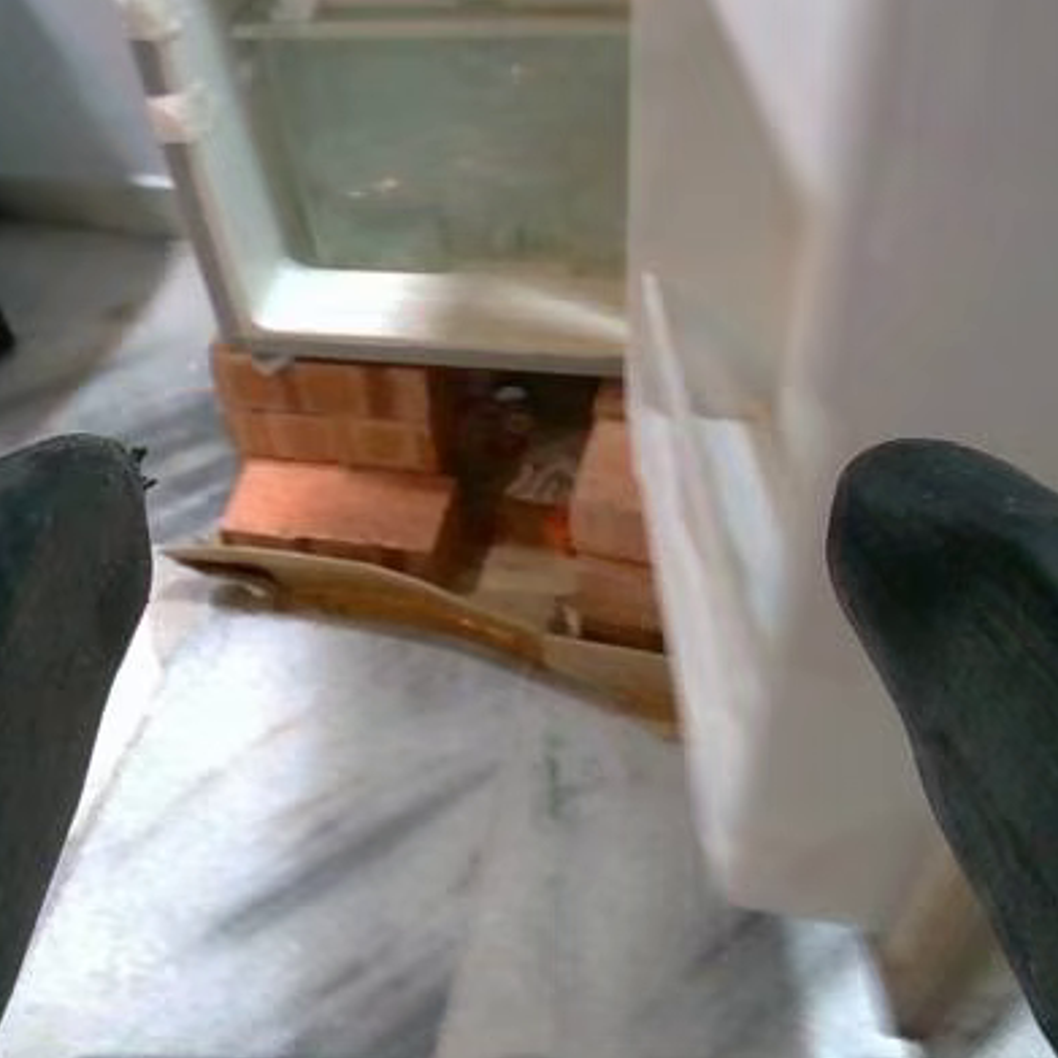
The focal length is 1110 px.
(1) The brown box @ (385,518), length end to end?
A) 11 centimeters
B) 21 centimeters
Solution: B
(2) What's the depth of the brown box @ (385,518) in this frame?
A) 99 centimeters
B) 30 centimeters
C) 55 centimeters
Solution: A
